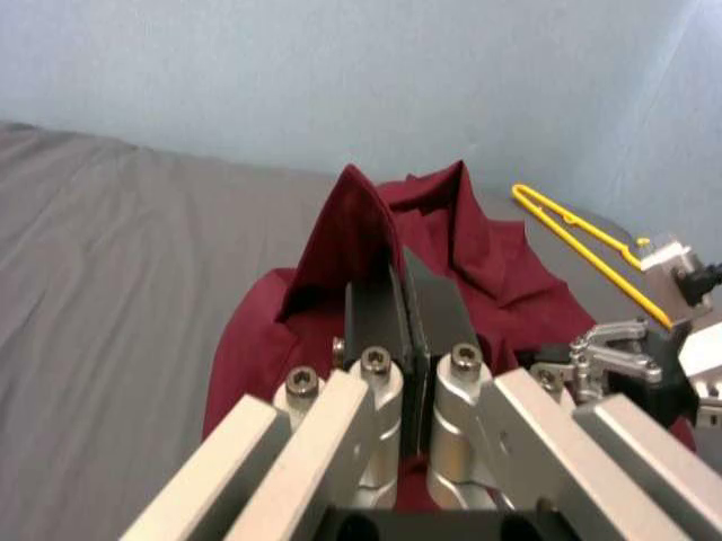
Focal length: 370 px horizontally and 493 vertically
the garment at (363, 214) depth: 13.9cm
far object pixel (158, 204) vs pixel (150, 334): pixel (158, 204)
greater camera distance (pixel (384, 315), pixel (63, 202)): pixel (63, 202)
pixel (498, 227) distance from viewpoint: 55.7cm
